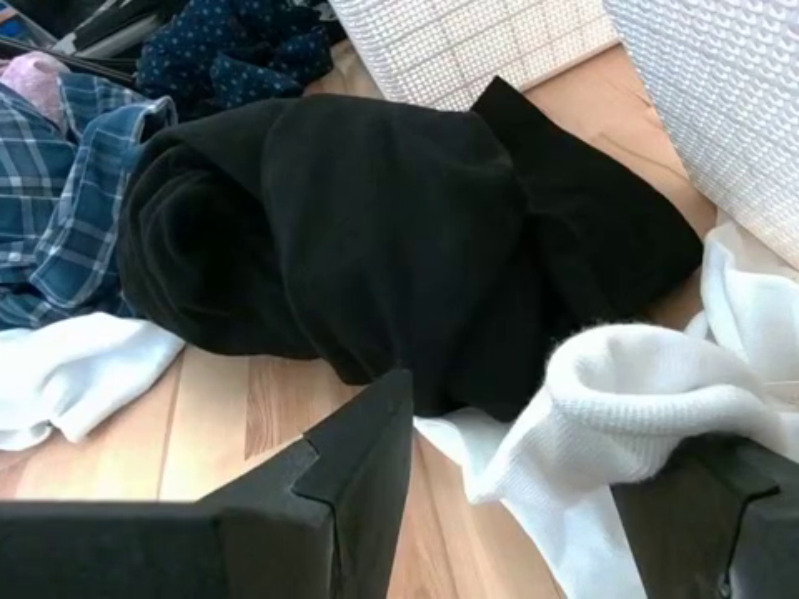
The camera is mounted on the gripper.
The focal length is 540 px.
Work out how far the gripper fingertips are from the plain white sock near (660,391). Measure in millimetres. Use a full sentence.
The distance from the fingertips to the plain white sock near (660,391) is 39 millimetres.
